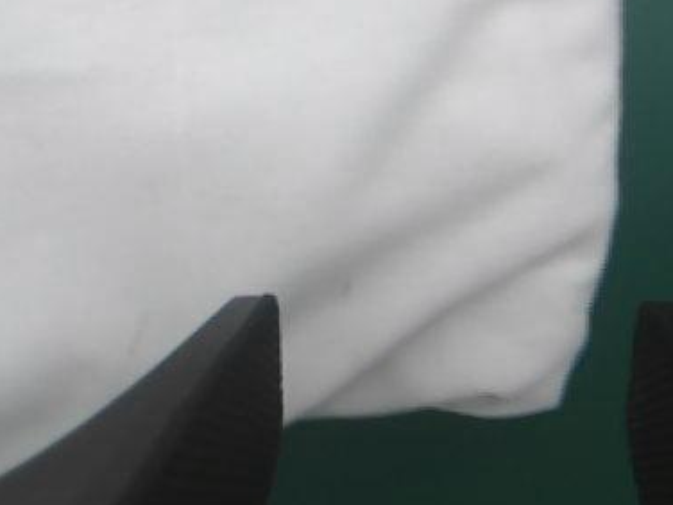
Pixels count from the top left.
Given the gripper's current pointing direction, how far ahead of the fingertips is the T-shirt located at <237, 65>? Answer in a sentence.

The gripper's remaining advance to be level with the T-shirt located at <237, 65> is 8 cm.

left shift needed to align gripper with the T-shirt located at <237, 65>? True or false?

True

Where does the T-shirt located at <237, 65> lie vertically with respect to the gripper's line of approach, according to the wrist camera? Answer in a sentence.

In the tool frame, the up-or-down offset from the tool line to the T-shirt located at <237, 65> is 2 cm up.

